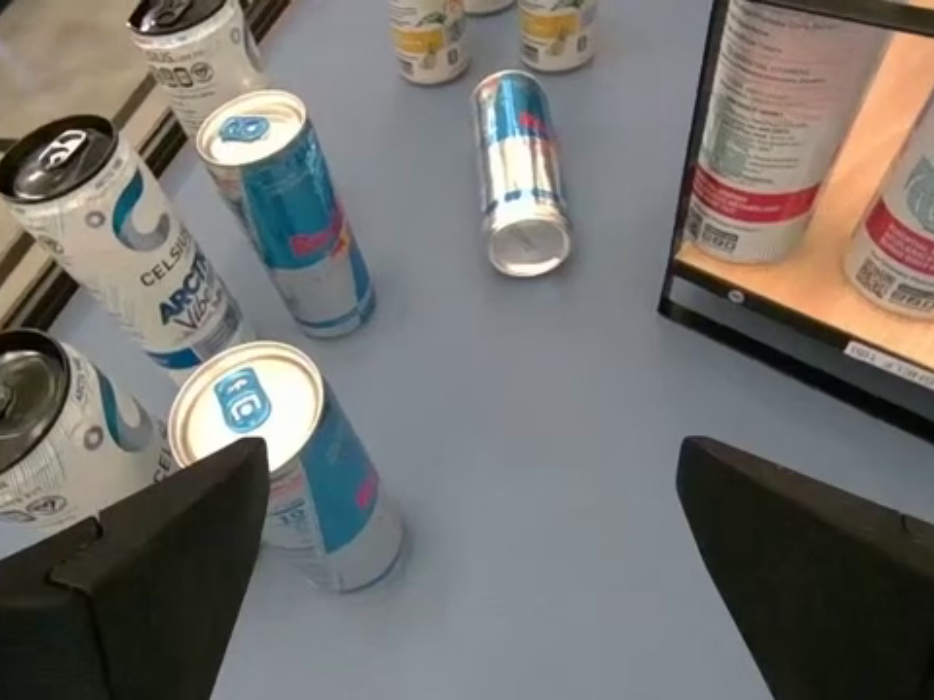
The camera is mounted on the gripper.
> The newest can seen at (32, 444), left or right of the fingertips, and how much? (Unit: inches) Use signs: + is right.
-4.6
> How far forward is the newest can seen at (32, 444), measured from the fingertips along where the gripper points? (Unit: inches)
2.3
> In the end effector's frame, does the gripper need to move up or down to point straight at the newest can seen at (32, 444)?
down
